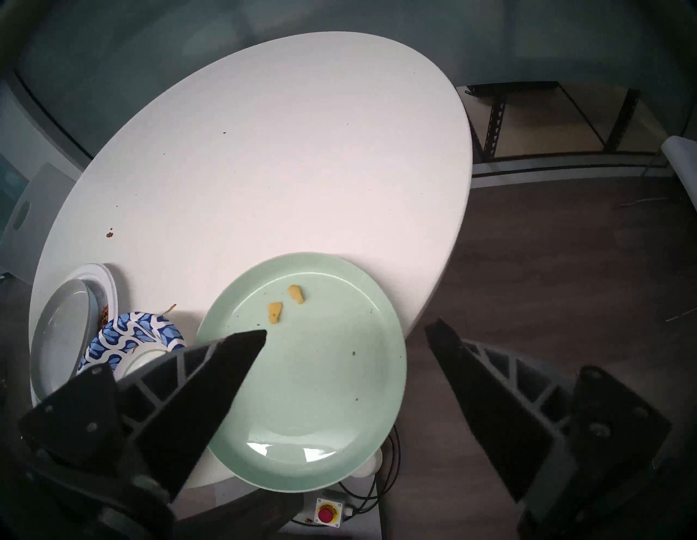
The spot at 287,310 vs the spot at 112,251, which is nearer the lens?
Options: the spot at 112,251 | the spot at 287,310
Answer: the spot at 287,310
Distance, the spot at 318,153 to the spot at 422,86?
Options: 28.6 centimeters | 17.7 centimeters
Answer: 17.7 centimeters
Quick one: depth of the spot at 422,86?
Options: 9.5 centimeters | 33.9 centimeters | 17.9 centimeters | 64.2 centimeters
Answer: 33.9 centimeters
Distance of the spot at 268,356 from the lens?
Options: 22.5 centimeters | 13.0 centimeters
Answer: 22.5 centimeters
Depth to the spot at 468,164, please.
Options: 78.5 centimeters | 14.7 centimeters | 25.7 centimeters | 44.9 centimeters
Answer: 25.7 centimeters
